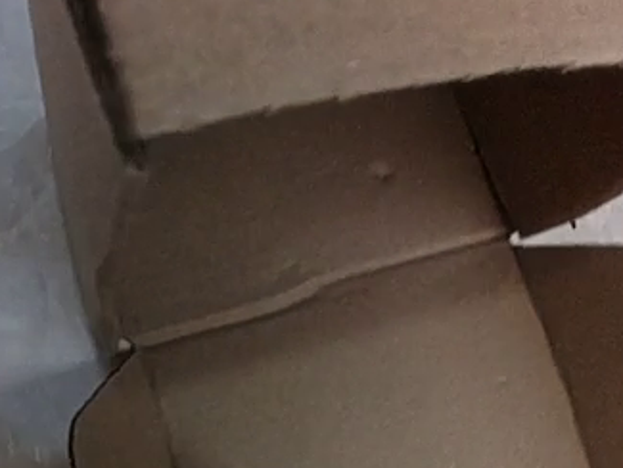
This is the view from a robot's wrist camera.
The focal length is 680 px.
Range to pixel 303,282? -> Roughly 6.5 in.
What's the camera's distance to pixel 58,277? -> Roughly 5.5 in.
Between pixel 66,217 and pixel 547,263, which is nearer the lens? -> Pixel 66,217.
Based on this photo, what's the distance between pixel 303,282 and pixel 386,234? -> Roughly 1.1 in.
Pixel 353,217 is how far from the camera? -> Roughly 6.9 in.
